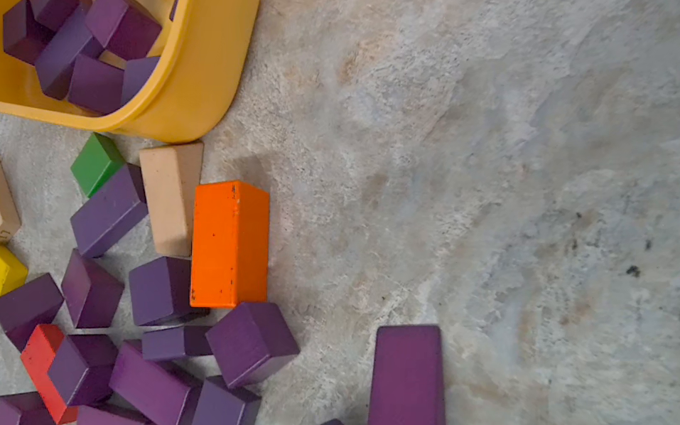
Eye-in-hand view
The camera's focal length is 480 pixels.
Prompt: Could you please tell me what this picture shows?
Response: It shows a collection of colourful blocks lying on a grey surface beside a yellow container with more blocks inside.

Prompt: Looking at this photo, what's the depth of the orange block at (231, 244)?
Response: 9.8 inches.

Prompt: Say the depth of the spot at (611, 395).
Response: 7.7 inches.

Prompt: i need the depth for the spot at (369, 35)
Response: 10.6 inches.

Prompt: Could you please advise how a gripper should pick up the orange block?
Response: Grip it gently across its narrower sides.

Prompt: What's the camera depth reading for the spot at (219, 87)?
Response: 10.8 inches.

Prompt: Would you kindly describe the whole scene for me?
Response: Many painted blocks, most of them purple, are scattered on a mottled grey surface at the left and bottom of the view. A yellow container holding more purple blocks sits in the top left corner. Much of the surface on the right is empty.

